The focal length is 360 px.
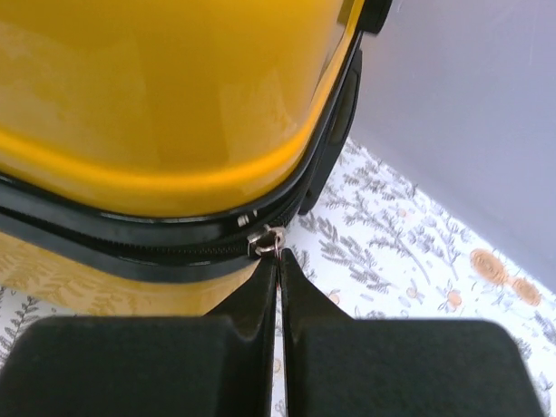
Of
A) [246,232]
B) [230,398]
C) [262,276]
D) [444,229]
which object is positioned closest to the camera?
[230,398]

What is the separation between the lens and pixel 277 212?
139mm

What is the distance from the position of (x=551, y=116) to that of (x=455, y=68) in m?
0.092

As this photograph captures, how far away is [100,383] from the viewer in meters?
0.031

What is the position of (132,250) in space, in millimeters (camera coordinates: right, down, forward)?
(-51, 15, 126)

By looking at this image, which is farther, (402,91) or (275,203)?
(402,91)

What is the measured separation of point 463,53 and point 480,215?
16.8 cm

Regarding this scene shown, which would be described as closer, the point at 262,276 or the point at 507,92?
the point at 262,276

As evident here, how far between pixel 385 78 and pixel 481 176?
0.473ft

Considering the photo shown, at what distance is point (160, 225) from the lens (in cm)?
12.0

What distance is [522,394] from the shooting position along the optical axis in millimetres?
30

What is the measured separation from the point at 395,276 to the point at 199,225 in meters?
0.230

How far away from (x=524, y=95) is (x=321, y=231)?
0.214 m

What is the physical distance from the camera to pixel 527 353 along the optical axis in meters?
0.293

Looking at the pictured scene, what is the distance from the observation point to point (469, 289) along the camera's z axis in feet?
1.046

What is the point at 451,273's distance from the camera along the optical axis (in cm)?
32.4

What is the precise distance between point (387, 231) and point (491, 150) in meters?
0.132

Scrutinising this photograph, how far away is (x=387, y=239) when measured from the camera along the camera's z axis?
330 millimetres

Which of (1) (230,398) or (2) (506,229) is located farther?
(2) (506,229)

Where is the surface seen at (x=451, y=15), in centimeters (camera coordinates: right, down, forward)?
(15.6, -17.3, 31.6)

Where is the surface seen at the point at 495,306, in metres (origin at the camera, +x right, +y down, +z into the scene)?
(0.196, 0.089, 0.314)

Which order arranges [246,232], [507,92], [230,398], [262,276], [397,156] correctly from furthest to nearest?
[397,156] > [507,92] > [246,232] > [262,276] > [230,398]

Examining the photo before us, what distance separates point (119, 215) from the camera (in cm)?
11.7
